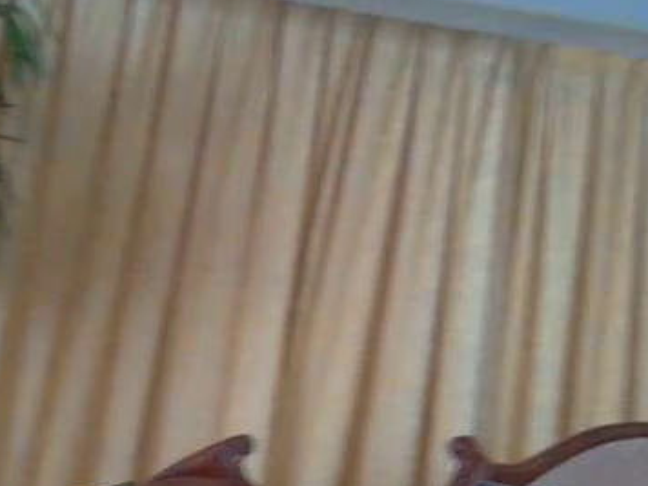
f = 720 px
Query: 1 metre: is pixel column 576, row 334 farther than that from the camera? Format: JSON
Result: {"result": true}
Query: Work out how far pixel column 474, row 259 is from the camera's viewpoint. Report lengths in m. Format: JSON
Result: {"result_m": 2.41}
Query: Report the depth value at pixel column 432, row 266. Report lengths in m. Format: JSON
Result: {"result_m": 2.41}
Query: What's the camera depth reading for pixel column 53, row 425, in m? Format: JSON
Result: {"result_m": 2.18}
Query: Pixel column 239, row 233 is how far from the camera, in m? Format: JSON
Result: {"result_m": 2.38}
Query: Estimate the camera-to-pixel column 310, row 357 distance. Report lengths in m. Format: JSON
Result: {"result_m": 2.33}
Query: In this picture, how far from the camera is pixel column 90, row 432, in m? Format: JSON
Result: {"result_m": 2.18}
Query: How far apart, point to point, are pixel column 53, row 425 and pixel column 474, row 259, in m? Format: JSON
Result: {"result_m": 1.47}
